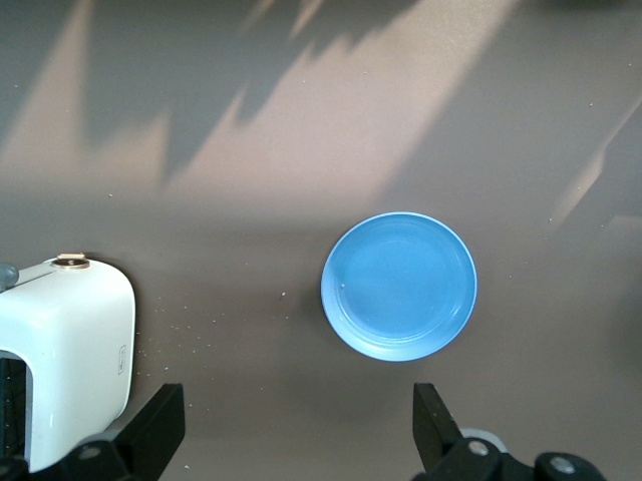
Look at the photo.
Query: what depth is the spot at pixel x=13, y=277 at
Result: 370 mm
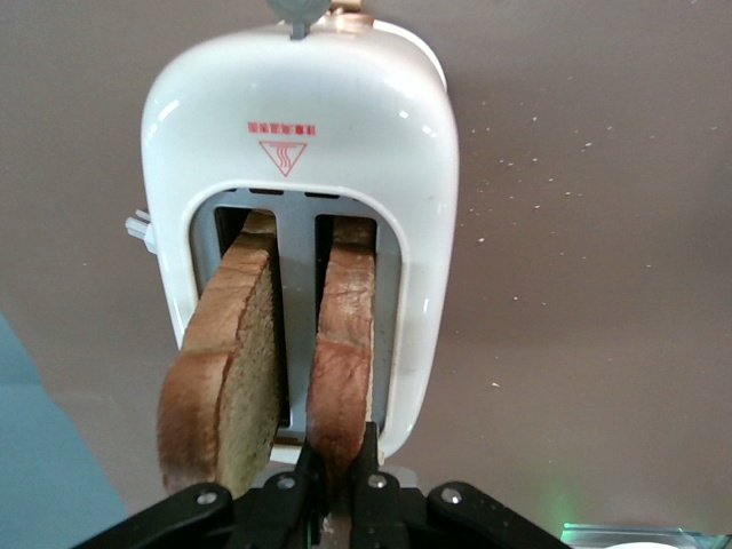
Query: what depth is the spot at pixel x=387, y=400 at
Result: 220 mm
